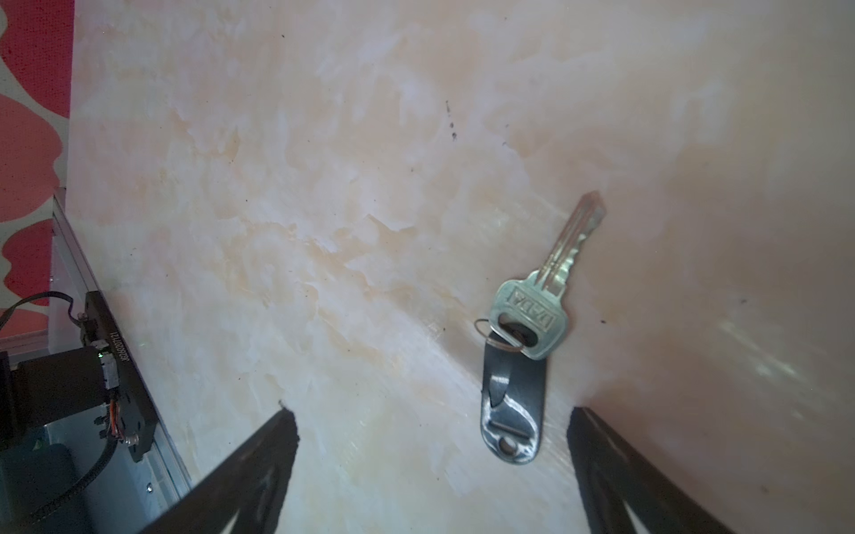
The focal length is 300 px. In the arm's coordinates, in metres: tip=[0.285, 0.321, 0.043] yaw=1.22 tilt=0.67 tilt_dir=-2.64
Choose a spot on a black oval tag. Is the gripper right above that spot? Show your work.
Black oval tag: at (511, 406)
Going straight down, the gripper lands at: (467, 385)
Offset right in the picture ≈ 0.017 m
Offset up in the picture ≈ -0.003 m
Picture right, in the arm's axes = (cos(yaw), sin(yaw)) = (cos(1.22), sin(1.22)) = (0.344, 0.939)
Picture up, in the arm's axes = (-sin(yaw), cos(yaw)) = (-0.939, 0.344)
Move = offset right · picture right + offset up · picture up = 0.017 · (0.344, 0.939) + (-0.003) · (-0.939, 0.344) = (0.009, 0.015) m
New position = tip + move = (0.285, 0.321) + (0.009, 0.015) = (0.294, 0.336) m
Length of the move = √(0.009² + 0.015²) = 0.017 m
Lined up (within 0.02 m)? 0.017 < 0.02, so yes
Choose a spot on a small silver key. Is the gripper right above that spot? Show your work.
Small silver key: at (532, 318)
Going straight down, the gripper lands at: (467, 385)
Offset right in the picture ≈ 0.025 m
Offset up in the picture ≈ 0.028 m
Picture right, in the arm's axes = (cos(yaw), sin(yaw)) = (cos(1.22), sin(1.22)) = (0.344, 0.939)
Picture up, in the arm's axes = (-sin(yaw), cos(yaw)) = (-0.939, 0.344)
Move = offset right · picture right + offset up · picture up = 0.025 · (0.344, 0.939) + 0.028 · (-0.939, 0.344) = (-0.018, 0.033) m
New position = tip + move = (0.285, 0.321) + (-0.018, 0.033) = (0.267, 0.354) m
Length of the move = √((-0.018)² + 0.033²) = 0.038 m
Lined up (within 0.02 m)? 0.038 ≥ 0.02, so no
